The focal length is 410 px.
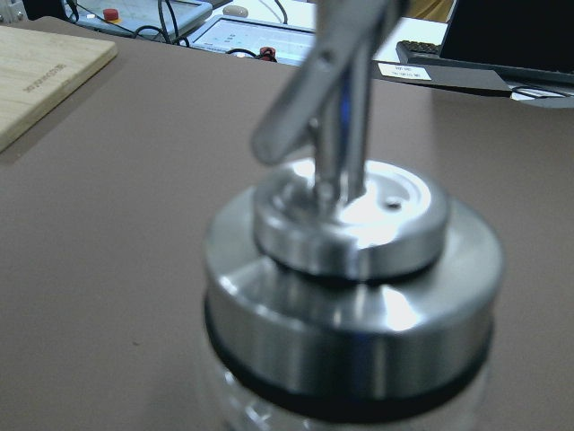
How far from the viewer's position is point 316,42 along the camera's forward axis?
15.4 centimetres

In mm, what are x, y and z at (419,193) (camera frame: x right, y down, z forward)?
(60, -10, 191)

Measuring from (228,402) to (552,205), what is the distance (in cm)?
34.2

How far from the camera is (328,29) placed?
0.150 meters

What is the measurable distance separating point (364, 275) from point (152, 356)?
144 mm

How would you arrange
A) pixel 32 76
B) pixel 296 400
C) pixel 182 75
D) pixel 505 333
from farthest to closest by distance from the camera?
pixel 182 75, pixel 32 76, pixel 505 333, pixel 296 400

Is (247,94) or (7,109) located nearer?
(7,109)

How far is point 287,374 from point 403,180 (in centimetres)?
10.3

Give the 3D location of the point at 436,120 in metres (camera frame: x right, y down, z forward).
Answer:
(0.175, -0.110, 0.489)

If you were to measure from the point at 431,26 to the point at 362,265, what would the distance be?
3.658ft

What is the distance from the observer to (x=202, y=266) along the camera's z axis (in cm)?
29.4

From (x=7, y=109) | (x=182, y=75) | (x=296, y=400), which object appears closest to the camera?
(x=296, y=400)

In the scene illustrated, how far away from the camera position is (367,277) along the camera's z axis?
16.9 centimetres

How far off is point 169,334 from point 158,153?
0.195 m

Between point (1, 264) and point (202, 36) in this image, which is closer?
point (1, 264)

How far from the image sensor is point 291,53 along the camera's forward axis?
789 millimetres

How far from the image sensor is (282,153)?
164mm

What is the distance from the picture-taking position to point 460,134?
0.471m

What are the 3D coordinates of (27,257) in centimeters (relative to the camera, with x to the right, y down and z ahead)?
(-18.0, 3.0, 28.5)

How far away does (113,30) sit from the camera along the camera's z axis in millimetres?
797

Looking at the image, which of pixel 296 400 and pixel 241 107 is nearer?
pixel 296 400

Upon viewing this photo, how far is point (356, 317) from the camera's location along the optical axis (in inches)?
6.30

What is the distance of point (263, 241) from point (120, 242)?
0.165m
